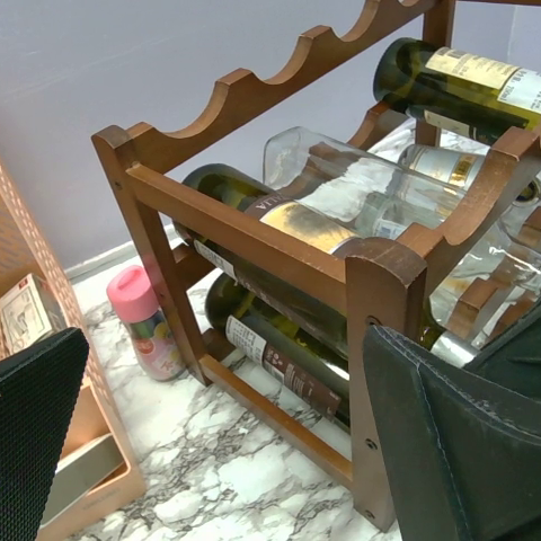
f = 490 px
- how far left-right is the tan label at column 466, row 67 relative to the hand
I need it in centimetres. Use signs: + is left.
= -22.2
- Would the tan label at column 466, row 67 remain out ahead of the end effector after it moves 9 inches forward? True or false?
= true
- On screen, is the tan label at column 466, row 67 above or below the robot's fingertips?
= above
